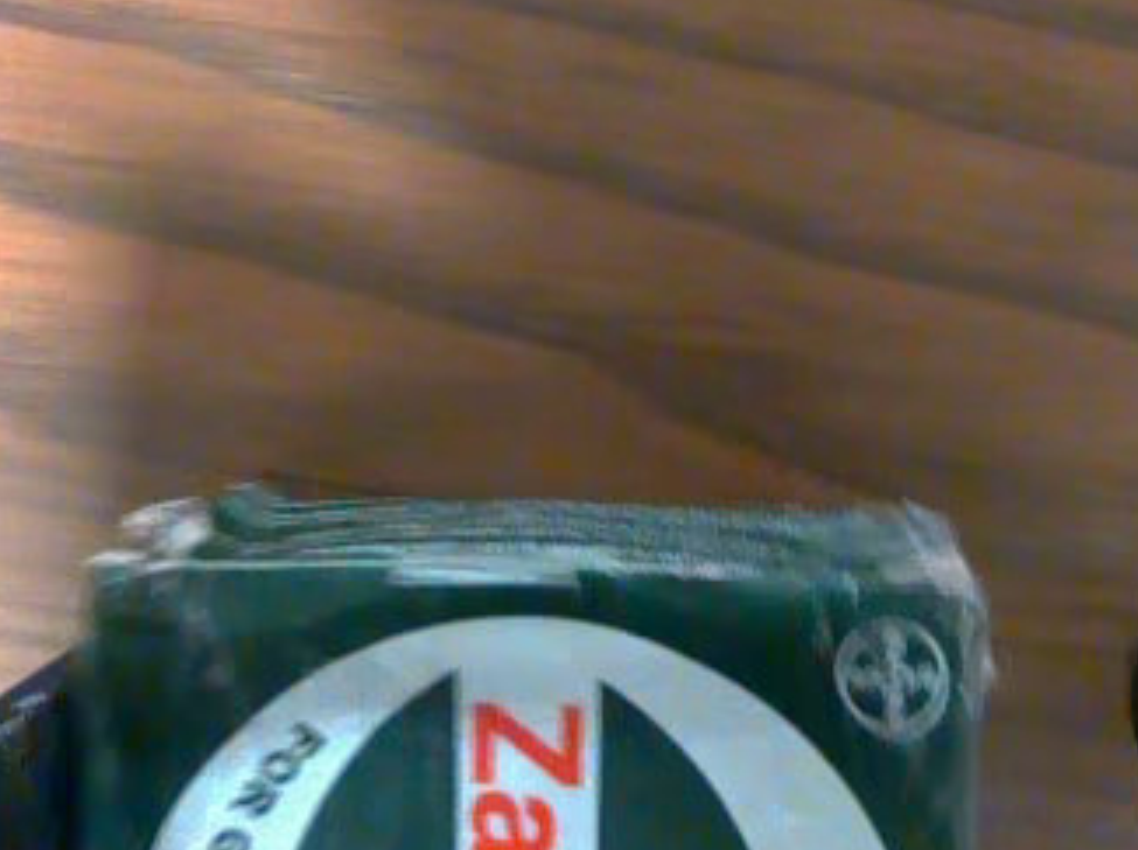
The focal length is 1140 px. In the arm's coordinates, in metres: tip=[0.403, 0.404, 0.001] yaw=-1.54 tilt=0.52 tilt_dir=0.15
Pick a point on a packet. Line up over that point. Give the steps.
Packet: pixel (481, 722)
Going straight down, the gripper lands at: (614, 726)
Gap right in the picture ~ -0.007 m
Gap up in the picture ~ 0.006 m
Picture right, in the arm's axes = (cos(yaw), sin(yaw)) = (cos(-1.54), sin(-1.54)) = (0.031, -1.000)
Picture up, in the arm's axes = (-sin(yaw), cos(yaw)) = (1.000, 0.031)
Move = gap right * picture right + gap up * picture up = -0.007 * (0.031, -1.000) + 0.006 * (1.000, 0.031) = (0.006, 0.007) m
New position = tip + move = (0.403, 0.404) + (0.006, 0.007) = (0.409, 0.411) m
Length of the move = sqrt(0.006**2 + 0.007**2) = 0.009 m
Lined up before moving (within 0.02 m)? 0.009 < 0.02, so yes
